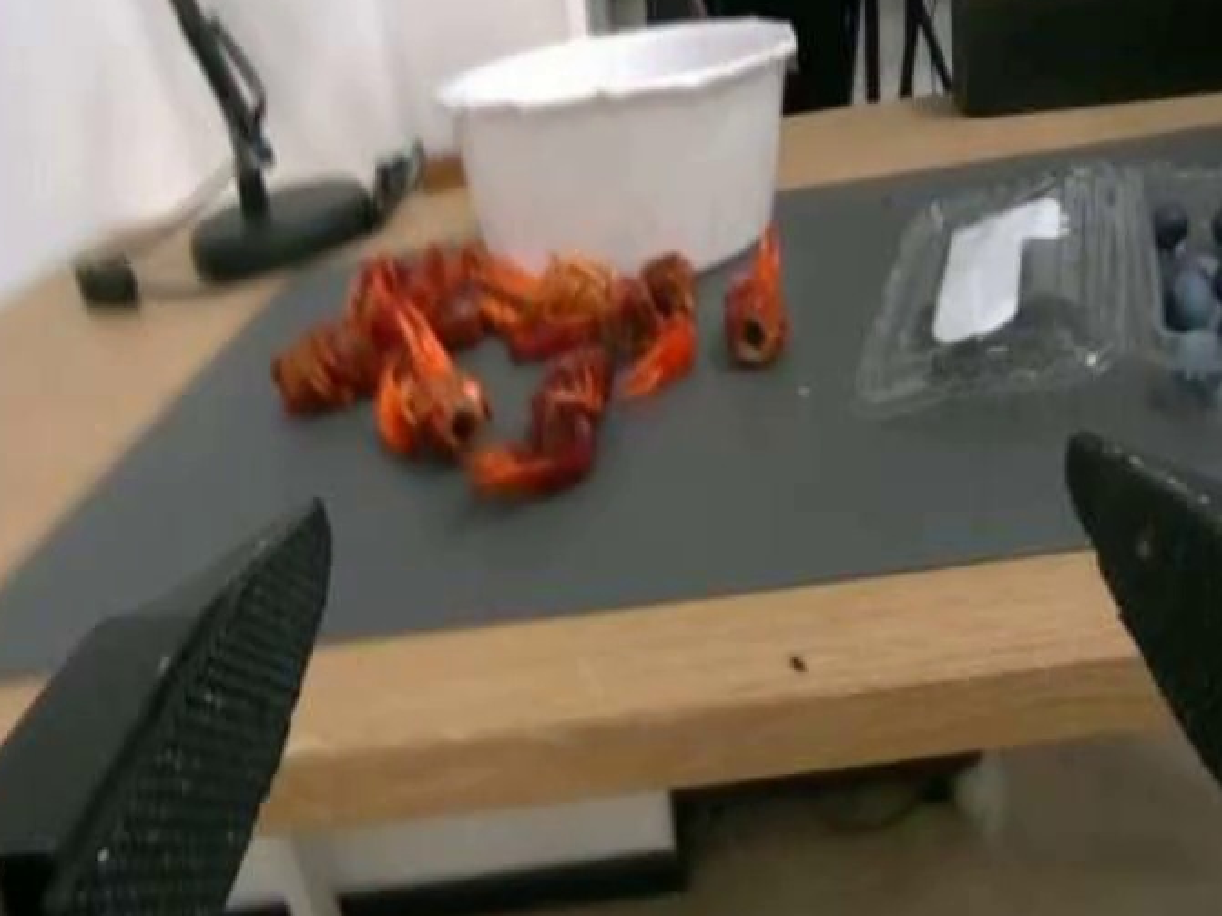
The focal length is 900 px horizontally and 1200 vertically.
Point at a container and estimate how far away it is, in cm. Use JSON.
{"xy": [621, 148], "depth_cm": 47.8}
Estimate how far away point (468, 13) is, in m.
0.786
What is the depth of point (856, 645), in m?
0.259
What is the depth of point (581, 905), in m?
1.158
